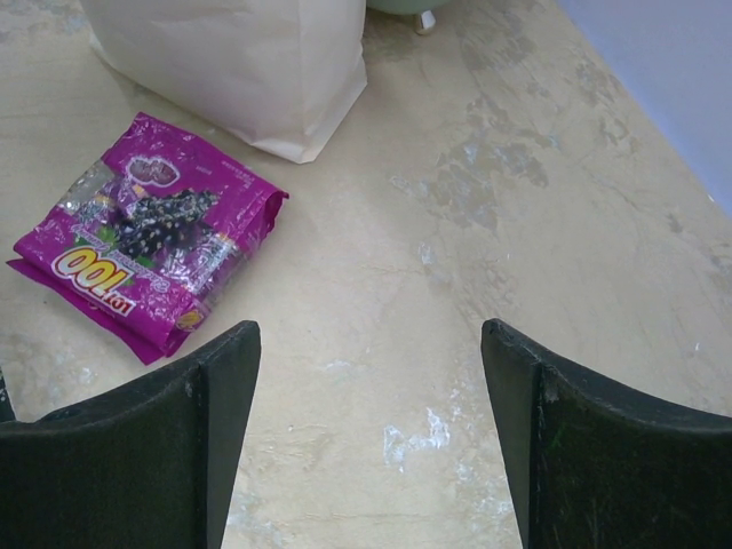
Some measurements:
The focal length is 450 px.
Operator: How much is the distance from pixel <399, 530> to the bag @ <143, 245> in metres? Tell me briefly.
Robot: ~0.293m
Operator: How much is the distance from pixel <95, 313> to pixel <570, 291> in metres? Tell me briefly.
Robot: ~0.412m
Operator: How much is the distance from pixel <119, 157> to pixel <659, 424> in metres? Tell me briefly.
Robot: ~0.398m
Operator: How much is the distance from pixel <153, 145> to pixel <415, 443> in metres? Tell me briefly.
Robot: ~0.322m
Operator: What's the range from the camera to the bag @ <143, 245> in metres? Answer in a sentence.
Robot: The depth is 0.337m.
